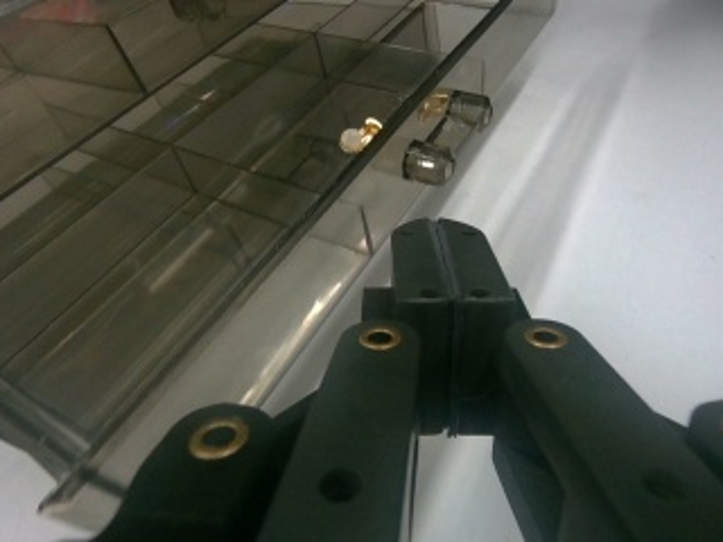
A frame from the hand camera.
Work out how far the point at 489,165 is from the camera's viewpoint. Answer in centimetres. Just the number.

19.9

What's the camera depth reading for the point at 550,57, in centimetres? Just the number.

24.5

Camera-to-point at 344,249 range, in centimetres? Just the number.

11.7

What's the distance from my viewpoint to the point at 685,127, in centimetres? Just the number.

19.0

